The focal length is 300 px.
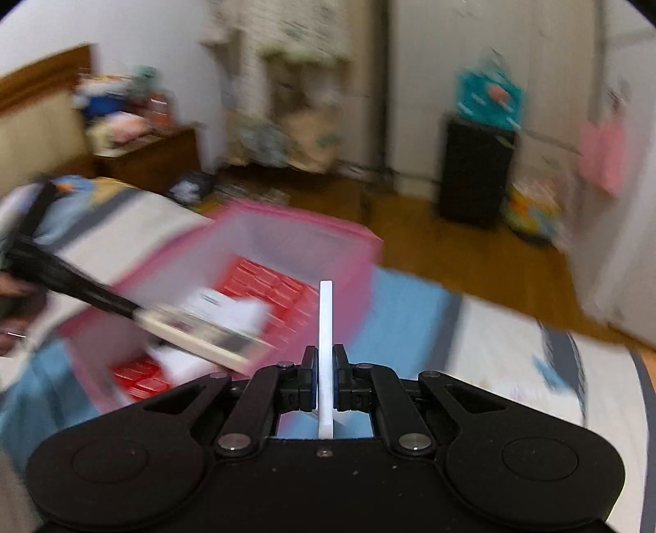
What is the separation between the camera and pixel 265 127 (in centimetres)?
141.7

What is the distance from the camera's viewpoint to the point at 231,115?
57.64 inches

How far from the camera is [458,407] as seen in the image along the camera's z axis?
68 mm

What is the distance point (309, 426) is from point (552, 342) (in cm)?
33.0

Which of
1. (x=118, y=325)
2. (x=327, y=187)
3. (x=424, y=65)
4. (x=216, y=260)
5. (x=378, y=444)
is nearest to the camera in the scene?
(x=378, y=444)

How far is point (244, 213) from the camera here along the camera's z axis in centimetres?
41.7

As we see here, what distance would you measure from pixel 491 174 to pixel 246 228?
123.5cm

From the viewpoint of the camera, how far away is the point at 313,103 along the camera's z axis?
1.403m

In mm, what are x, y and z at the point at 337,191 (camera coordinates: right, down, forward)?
(86, -534, 1653)

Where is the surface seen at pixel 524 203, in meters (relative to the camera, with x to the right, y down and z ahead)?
(1.032, -0.424, 1.268)

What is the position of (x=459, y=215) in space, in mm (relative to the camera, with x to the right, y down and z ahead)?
(683, -353, 1376)

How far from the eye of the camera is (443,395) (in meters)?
0.077

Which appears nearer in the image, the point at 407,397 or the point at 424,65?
the point at 407,397

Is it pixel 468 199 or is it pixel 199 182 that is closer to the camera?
pixel 199 182

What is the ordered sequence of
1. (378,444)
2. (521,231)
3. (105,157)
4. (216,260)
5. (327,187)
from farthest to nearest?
(327,187), (521,231), (105,157), (216,260), (378,444)

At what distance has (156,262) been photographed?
0.327 meters

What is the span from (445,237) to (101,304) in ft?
4.417

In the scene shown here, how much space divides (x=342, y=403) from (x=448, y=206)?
1484mm

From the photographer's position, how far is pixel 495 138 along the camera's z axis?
3.466 ft

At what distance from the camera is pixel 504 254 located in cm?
122.0

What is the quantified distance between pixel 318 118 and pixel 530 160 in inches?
43.74

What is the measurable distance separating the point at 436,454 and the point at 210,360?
0.891ft

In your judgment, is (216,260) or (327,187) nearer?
(216,260)
